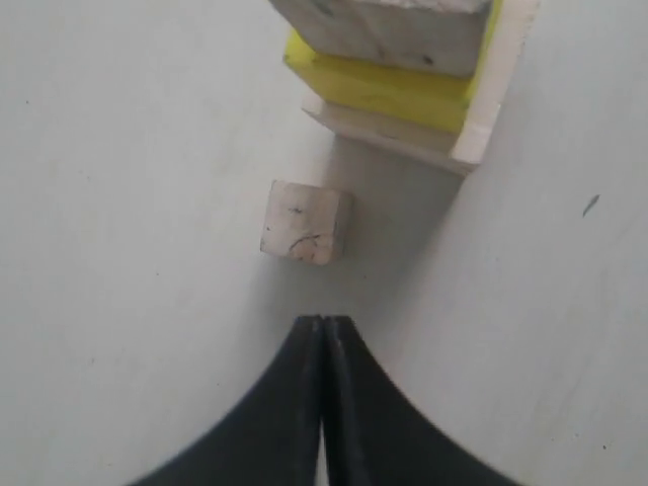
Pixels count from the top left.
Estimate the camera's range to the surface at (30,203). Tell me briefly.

Roughly 34.0 centimetres.

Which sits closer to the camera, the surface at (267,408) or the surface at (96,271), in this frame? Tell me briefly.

The surface at (267,408) is nearer the lens.

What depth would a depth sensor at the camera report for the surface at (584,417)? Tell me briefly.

About 26.9 centimetres.

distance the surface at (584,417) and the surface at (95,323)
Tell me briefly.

Just about 29.8 centimetres.

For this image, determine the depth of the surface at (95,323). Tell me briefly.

Maybe 33.1 centimetres.

